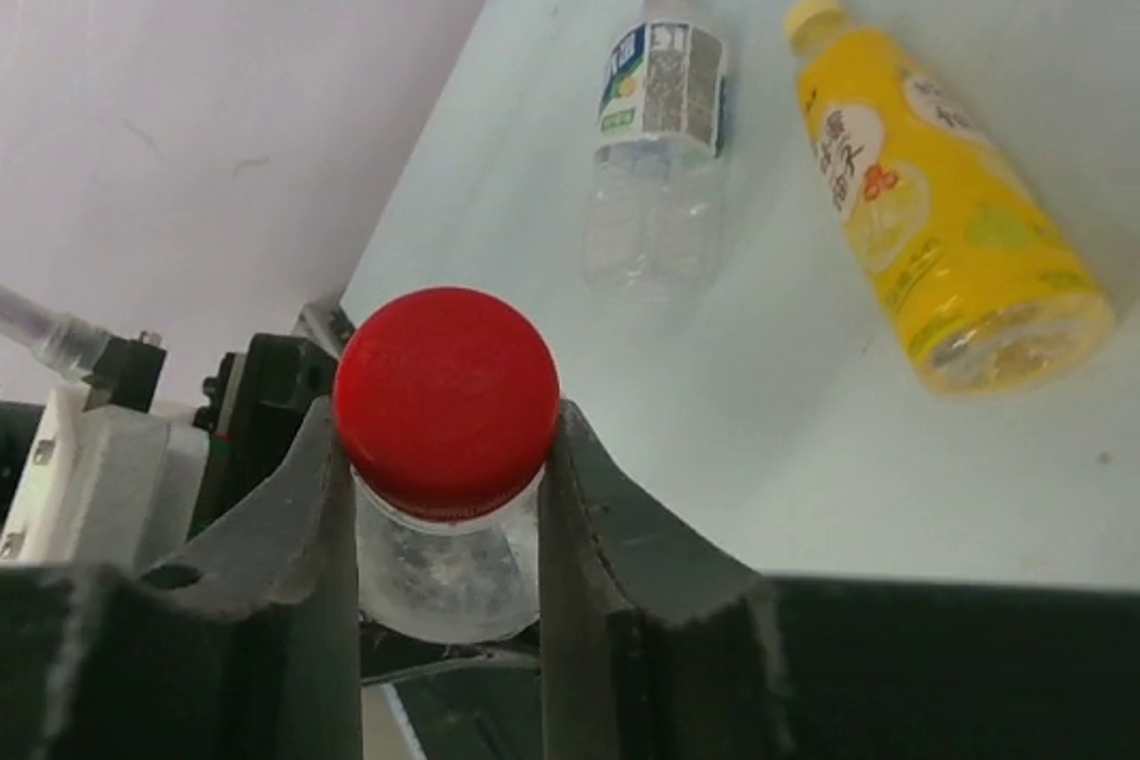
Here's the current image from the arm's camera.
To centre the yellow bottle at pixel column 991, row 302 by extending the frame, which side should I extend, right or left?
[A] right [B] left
A
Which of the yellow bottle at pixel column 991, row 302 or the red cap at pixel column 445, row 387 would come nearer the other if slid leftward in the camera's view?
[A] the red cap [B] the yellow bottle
B
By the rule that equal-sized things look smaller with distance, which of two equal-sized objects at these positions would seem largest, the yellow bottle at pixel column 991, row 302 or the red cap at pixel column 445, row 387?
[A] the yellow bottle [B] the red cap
B
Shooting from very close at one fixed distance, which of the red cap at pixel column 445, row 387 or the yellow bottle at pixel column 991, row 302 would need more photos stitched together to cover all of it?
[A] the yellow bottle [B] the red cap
A
